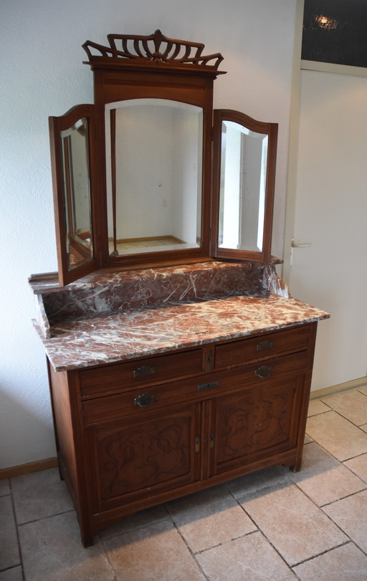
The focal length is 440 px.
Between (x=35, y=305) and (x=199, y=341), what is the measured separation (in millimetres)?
804

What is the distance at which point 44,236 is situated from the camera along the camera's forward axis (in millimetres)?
2008

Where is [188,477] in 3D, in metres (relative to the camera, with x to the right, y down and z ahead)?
(0.02, 0.83, 1.96)

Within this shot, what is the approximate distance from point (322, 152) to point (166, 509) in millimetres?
2066

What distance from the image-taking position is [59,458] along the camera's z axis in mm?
2178

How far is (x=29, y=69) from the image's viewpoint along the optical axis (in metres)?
1.81

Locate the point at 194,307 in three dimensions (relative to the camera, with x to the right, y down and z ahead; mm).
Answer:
(52, 81, 2080)

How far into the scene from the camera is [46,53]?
71.7 inches

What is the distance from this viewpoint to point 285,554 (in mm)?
1780

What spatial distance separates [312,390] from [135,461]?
1.56m

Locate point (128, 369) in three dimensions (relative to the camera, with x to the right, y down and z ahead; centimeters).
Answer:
(-21, 30, 166)

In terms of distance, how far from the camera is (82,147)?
1.81 meters

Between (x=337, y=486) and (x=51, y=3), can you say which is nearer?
(x=51, y=3)

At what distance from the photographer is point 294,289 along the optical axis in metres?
2.68

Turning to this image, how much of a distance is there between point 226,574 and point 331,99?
2397 millimetres

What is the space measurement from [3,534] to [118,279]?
118cm

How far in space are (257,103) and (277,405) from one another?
152 cm

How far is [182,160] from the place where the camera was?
6.78 feet

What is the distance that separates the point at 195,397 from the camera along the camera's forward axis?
184cm

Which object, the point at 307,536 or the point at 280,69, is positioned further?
the point at 280,69

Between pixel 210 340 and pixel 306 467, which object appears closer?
pixel 210 340
